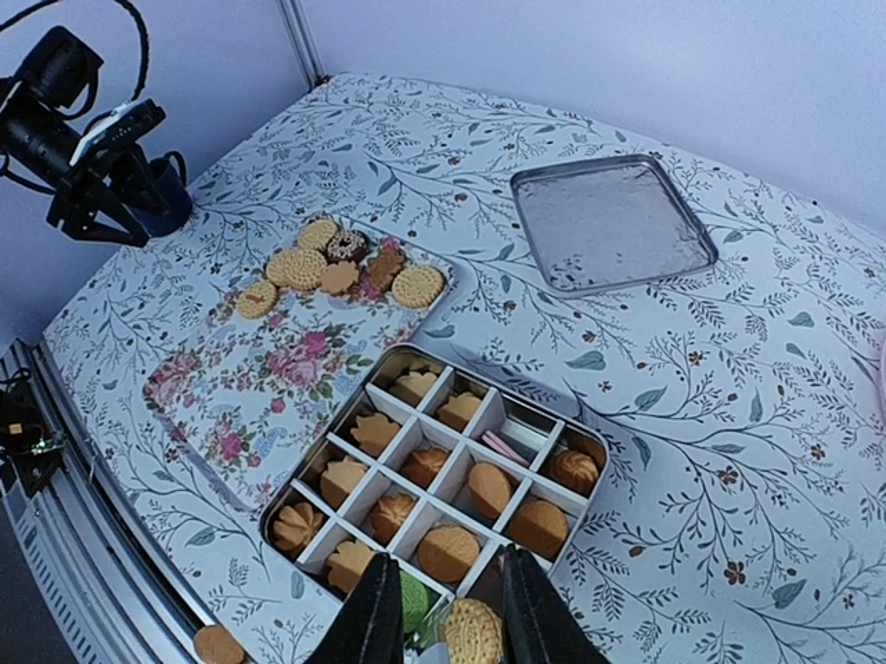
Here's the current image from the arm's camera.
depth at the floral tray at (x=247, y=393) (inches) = 16.2
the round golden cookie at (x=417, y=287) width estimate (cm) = 4.8
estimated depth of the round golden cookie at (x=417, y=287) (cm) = 43.7
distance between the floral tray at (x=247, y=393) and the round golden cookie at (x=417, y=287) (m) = 0.189
